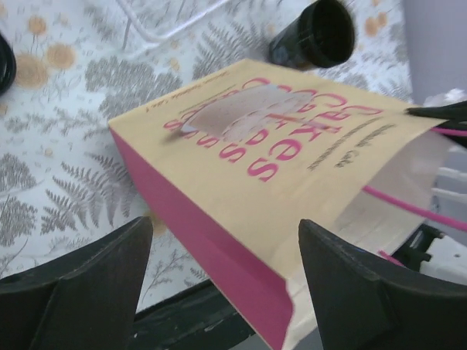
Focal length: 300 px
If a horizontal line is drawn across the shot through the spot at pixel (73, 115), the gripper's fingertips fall below it.
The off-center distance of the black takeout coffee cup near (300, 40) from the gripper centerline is 9.9 cm right.
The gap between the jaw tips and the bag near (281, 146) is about 10.4 cm.
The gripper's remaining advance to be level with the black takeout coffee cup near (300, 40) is 33.3 cm.
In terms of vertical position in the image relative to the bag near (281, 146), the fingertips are further down.
